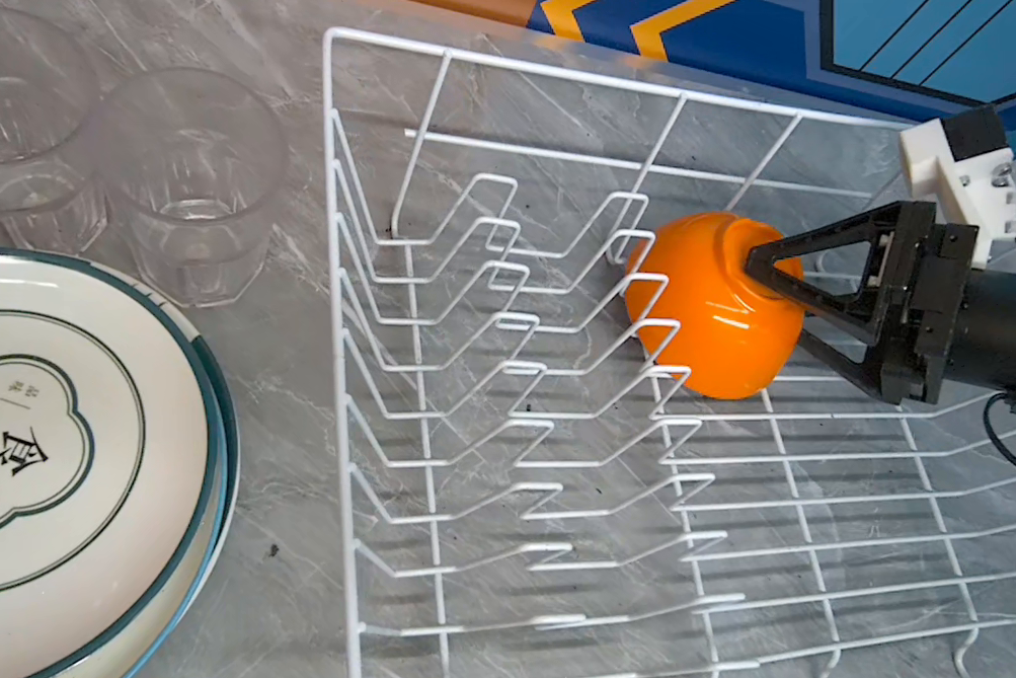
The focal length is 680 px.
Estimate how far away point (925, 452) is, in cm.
48.6
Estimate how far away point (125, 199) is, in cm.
36.1
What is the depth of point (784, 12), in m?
0.578
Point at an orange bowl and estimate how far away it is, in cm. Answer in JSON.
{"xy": [731, 344], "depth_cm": 38.9}
